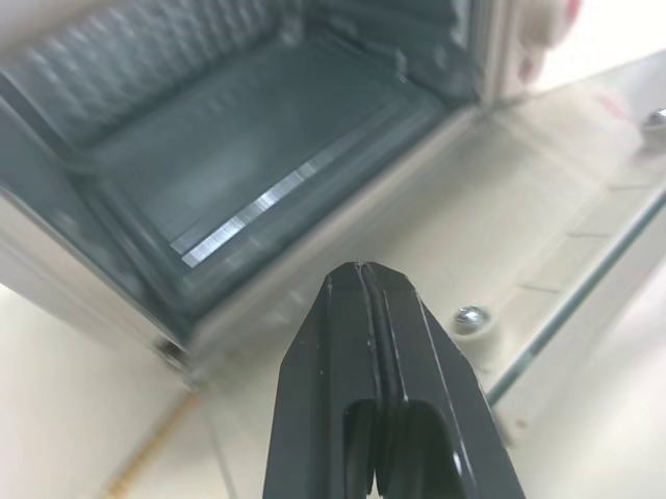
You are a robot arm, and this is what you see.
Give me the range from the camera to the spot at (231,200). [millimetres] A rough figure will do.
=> I'd estimate 243 mm.
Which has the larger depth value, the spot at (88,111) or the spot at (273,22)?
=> The spot at (273,22), it's more distant.
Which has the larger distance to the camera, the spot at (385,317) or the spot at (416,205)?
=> The spot at (416,205) is farther.
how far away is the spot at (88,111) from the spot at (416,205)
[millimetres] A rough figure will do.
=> Estimated: 231 mm.
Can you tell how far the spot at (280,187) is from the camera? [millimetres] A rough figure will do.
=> Looks like 238 mm.
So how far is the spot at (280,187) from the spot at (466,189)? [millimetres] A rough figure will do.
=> Best guess: 108 mm.
